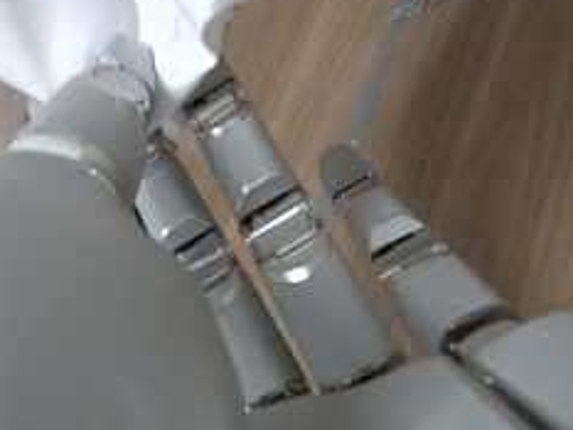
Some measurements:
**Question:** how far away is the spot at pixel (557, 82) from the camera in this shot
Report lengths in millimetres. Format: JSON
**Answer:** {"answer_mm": 248}

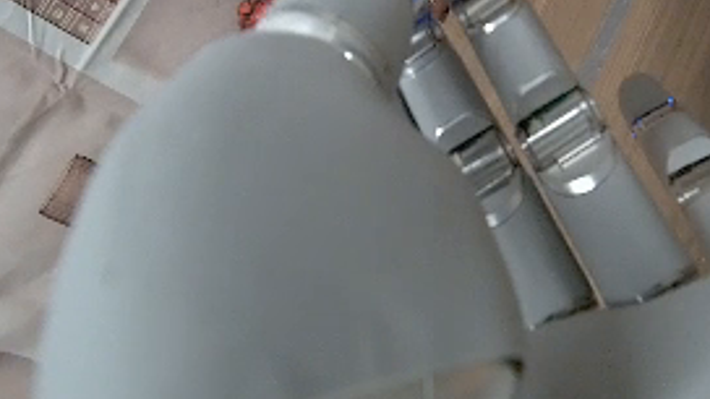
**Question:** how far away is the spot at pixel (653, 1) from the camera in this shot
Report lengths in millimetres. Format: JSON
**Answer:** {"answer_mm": 292}

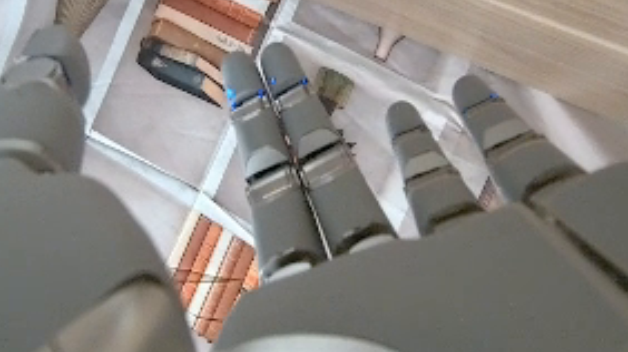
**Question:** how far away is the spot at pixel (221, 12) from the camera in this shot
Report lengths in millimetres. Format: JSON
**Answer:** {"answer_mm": 540}

